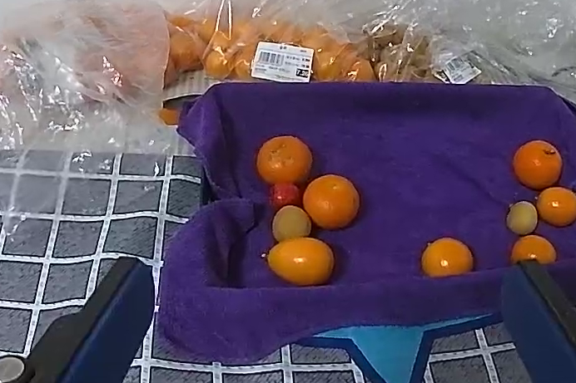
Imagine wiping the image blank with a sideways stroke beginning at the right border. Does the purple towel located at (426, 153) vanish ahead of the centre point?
Yes.

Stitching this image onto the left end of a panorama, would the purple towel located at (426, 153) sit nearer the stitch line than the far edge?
Yes.

